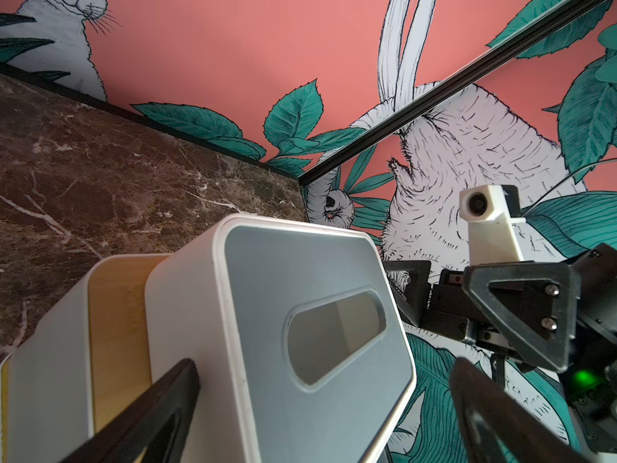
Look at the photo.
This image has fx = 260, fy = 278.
Camera distance of the point at (489,274)?
1. 10 cm 2. 4 cm 3. 16 cm 4. 6 cm
=> 3
Guess how far the point at (79,376) is from the lens.
1. 17 cm 2. 40 cm 3. 11 cm 4. 26 cm
=> 3
farther from camera: the point at (562,378) or the point at (102,162)?
1. the point at (562,378) 2. the point at (102,162)
=> 2
what is distance of the point at (474,219) to the camera
1. 23 cm 2. 52 cm 3. 35 cm
=> 1
If you measured straight from the point at (474,219) to the point at (79,376) with a ruler, what would you get?
1. 17 cm 2. 11 cm 3. 28 cm
=> 3
Which object, the point at (105,161) or the point at (494,422), has more distance to the camera?
1. the point at (105,161) 2. the point at (494,422)
=> 1
